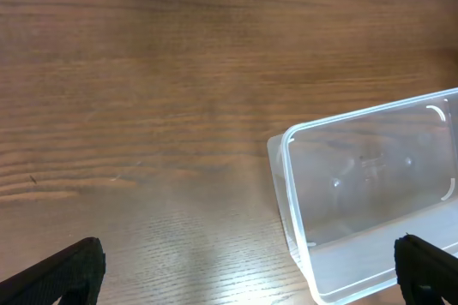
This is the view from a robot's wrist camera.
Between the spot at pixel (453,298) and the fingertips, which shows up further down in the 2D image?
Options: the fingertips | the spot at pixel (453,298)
the spot at pixel (453,298)
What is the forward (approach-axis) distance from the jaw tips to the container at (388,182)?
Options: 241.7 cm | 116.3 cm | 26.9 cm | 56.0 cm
26.9 cm
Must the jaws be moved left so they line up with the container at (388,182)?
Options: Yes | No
No
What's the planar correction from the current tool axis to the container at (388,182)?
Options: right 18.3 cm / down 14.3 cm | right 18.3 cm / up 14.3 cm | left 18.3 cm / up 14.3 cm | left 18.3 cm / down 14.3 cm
right 18.3 cm / down 14.3 cm
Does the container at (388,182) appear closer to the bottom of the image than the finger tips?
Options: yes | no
no
